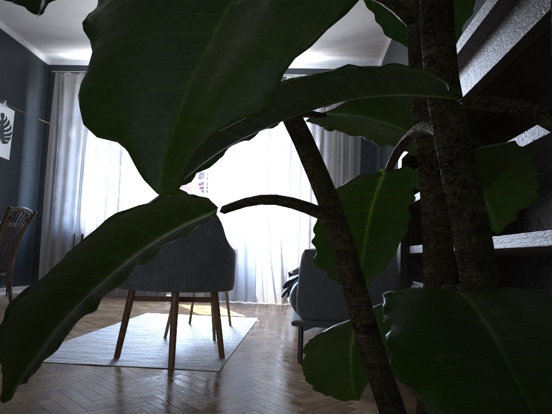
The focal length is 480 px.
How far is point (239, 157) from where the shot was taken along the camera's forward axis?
19.0 ft

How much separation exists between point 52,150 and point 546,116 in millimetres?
6505

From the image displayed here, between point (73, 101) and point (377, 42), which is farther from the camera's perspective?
point (73, 101)

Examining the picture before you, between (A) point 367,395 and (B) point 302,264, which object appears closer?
(A) point 367,395

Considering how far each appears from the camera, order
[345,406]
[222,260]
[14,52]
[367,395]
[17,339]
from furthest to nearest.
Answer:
[14,52]
[222,260]
[367,395]
[345,406]
[17,339]

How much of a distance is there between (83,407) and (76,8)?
4.49m

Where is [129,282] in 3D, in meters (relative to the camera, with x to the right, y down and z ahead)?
(-0.71, 0.33, 2.32)

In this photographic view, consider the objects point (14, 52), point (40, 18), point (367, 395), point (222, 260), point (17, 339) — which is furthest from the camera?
point (14, 52)

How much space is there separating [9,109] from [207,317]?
3.35 meters

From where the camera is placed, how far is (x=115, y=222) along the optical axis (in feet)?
0.87

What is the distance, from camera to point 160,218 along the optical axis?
292 millimetres

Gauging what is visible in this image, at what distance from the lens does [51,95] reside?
6226 mm

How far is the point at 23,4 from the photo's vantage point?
451 mm

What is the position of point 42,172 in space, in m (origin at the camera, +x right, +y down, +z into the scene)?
(-3.00, -0.54, 6.14)

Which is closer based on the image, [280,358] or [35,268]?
[280,358]

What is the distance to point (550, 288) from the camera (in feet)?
5.33

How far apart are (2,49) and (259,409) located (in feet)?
17.5

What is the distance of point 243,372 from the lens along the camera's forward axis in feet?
7.31

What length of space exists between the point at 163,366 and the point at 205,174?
4.17m

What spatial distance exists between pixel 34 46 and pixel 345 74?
6.68 m

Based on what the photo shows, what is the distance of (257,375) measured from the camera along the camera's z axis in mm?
2179

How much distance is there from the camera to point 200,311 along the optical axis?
4.54m

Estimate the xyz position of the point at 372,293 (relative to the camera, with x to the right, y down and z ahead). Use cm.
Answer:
(48, 39, 239)
